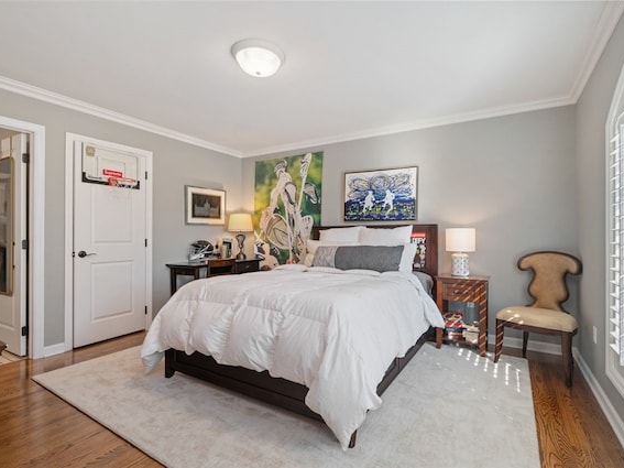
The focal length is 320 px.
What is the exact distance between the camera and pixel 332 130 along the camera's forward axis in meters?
4.12

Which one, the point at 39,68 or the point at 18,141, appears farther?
the point at 18,141

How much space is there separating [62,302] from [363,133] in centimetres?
381

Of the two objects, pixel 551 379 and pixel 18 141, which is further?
pixel 18 141

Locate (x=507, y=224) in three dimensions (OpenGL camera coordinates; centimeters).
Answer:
(206, 10, -326)

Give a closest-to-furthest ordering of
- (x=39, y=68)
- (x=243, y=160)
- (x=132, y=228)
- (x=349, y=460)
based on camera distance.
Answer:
1. (x=349, y=460)
2. (x=39, y=68)
3. (x=132, y=228)
4. (x=243, y=160)

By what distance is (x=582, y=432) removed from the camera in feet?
5.78

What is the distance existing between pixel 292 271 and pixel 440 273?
1.69m

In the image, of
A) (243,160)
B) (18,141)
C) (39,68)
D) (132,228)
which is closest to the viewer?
(39,68)

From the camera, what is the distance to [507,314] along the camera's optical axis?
106 inches

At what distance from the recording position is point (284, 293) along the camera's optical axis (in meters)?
2.05

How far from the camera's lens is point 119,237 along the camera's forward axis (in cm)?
376

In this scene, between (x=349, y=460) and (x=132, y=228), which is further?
(x=132, y=228)

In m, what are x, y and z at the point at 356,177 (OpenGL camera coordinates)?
(0.58, 0.73, -4.16)

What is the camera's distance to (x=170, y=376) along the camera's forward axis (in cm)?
258

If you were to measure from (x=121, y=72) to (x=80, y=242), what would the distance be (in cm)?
179

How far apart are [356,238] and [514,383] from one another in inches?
80.3

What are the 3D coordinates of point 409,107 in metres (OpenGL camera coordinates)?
(1.04, 1.34, -3.33)

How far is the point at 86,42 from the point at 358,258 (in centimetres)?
277

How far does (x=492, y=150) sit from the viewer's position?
335 cm

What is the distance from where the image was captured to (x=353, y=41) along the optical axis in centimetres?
223

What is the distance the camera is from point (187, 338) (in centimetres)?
230

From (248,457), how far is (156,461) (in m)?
0.46
